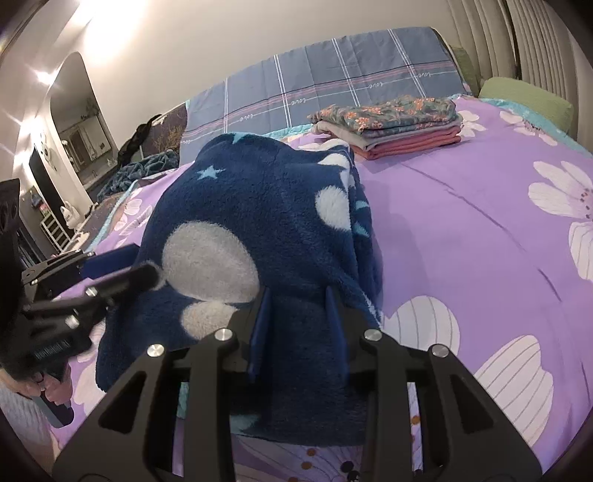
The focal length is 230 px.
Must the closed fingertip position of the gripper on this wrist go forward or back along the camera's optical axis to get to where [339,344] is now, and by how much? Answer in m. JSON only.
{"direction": "back", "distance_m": 0.048}

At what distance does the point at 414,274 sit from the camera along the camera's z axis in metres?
0.152

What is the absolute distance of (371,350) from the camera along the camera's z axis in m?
0.072

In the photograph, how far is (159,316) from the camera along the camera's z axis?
0.111 metres

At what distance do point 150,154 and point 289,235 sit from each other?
5.105 feet

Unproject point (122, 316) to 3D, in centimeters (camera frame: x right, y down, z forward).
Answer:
(-11.5, 5.3, 11.1)

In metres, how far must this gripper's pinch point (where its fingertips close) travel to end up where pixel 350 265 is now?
0.036

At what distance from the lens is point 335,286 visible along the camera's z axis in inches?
4.77

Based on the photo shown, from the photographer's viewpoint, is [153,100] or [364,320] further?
[153,100]

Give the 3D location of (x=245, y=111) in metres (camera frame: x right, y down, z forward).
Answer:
(-0.249, -0.596, 0.961)

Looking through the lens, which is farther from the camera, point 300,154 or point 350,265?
point 300,154

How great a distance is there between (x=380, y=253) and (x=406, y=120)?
0.233 metres

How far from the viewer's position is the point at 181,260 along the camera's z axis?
13.2 cm

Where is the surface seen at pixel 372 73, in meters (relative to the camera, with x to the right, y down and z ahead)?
(0.345, -0.743, 0.815)

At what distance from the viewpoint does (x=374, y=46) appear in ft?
2.555

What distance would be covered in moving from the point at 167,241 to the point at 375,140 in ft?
0.939

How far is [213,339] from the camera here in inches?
3.01

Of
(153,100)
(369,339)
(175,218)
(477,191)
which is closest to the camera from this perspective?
(369,339)

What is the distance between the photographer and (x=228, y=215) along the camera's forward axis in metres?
0.146

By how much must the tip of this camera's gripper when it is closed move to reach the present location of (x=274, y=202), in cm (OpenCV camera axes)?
(-1.6, -5.7, 1.7)

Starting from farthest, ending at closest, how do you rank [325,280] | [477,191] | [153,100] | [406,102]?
[153,100] > [406,102] > [477,191] > [325,280]

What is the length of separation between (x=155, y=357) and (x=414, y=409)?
126 millimetres

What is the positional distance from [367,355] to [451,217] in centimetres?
16.0

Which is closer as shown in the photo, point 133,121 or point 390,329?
point 390,329

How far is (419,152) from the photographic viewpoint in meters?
0.293

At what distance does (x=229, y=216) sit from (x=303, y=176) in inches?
2.38

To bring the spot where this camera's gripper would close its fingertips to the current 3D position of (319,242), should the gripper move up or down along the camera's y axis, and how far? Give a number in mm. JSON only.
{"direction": "up", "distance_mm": 32}
